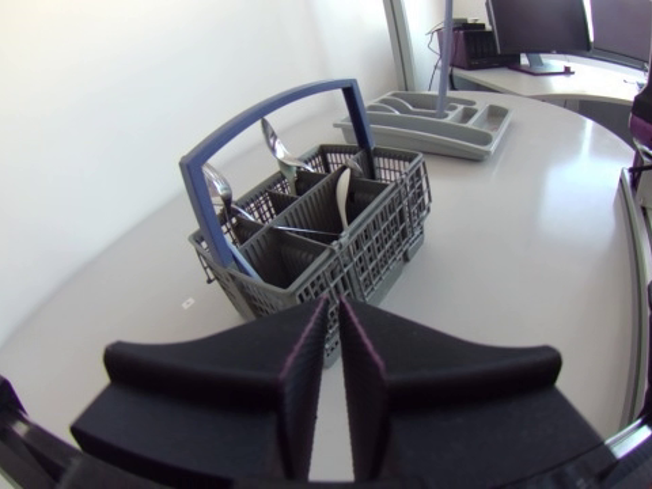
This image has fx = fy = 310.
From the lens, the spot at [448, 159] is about 0.529m away.
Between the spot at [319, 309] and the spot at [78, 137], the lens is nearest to the spot at [319, 309].
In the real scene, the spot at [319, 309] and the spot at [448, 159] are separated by 0.525m, point to point.
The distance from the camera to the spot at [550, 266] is 0.288m.
